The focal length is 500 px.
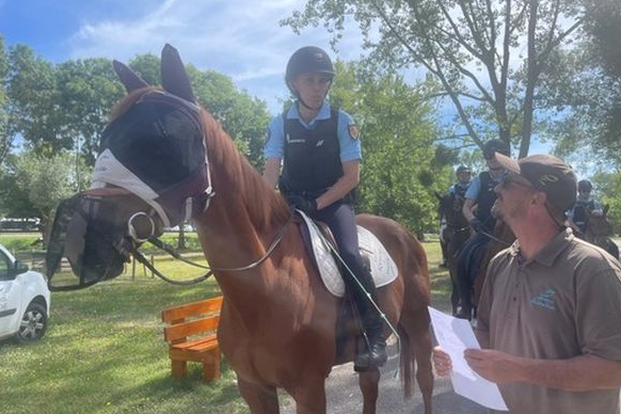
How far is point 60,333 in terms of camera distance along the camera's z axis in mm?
9336

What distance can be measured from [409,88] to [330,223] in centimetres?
1545

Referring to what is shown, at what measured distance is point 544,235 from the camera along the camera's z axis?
83.1 inches

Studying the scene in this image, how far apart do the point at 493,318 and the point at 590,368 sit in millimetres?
577

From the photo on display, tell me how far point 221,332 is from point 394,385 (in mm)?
3591

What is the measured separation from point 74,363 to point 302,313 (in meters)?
5.90

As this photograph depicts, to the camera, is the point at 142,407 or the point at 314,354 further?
the point at 142,407

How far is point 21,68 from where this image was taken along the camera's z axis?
115ft

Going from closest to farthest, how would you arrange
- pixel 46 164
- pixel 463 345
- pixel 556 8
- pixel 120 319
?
pixel 463 345 → pixel 120 319 → pixel 556 8 → pixel 46 164

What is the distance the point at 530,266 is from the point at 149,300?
11972 millimetres

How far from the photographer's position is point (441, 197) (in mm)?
12049

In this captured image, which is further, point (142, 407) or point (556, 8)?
point (556, 8)

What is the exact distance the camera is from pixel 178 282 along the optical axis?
270 cm

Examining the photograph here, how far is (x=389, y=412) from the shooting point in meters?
5.25

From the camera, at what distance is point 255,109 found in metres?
45.3

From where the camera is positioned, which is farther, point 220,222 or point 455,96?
point 455,96

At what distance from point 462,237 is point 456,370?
7882mm

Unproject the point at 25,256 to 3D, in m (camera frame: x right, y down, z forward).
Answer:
(-8.94, 1.55, 15.67)

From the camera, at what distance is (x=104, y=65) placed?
38.1 metres

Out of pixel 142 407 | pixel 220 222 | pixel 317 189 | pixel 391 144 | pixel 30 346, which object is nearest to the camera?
pixel 220 222

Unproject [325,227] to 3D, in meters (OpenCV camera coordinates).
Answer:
(0.11, 0.14, 3.47)

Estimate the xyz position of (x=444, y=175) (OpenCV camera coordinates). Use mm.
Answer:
(9282, -2182, 34559)

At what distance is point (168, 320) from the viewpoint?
6.33m
